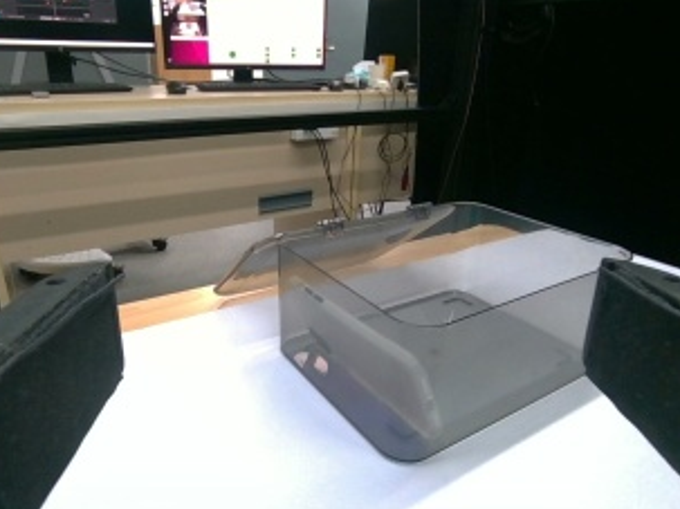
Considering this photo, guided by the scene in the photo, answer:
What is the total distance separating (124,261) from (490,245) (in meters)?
1.917

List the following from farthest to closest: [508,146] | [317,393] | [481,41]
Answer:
[508,146], [481,41], [317,393]

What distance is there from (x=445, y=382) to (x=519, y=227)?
0.725 feet

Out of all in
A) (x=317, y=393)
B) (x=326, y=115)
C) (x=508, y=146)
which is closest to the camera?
(x=317, y=393)

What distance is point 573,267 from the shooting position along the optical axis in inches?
16.68

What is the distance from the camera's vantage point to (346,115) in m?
1.321

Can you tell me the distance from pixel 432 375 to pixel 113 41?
168.0cm

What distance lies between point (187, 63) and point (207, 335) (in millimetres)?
1544

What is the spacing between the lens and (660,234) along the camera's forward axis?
1343mm

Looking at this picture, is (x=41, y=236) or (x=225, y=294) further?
(x=41, y=236)

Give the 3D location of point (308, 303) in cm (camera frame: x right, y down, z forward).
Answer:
(-2.3, 3.5, 35.0)

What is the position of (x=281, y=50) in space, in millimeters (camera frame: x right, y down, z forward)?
(-222, -770, 1812)

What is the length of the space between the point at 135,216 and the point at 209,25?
75.9 cm

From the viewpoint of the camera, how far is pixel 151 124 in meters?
1.044

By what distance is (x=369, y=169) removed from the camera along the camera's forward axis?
182.2 centimetres

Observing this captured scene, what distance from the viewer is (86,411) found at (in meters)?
0.077

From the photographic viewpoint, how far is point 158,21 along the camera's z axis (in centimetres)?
160.7

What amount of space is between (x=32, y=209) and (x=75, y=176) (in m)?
0.143

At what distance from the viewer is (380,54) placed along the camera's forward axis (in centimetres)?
216.2

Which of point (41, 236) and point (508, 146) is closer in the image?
point (41, 236)

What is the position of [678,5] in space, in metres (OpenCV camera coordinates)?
(0.794, -0.587, 1.199)

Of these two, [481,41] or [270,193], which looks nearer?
[481,41]

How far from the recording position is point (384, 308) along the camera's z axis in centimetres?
48.9
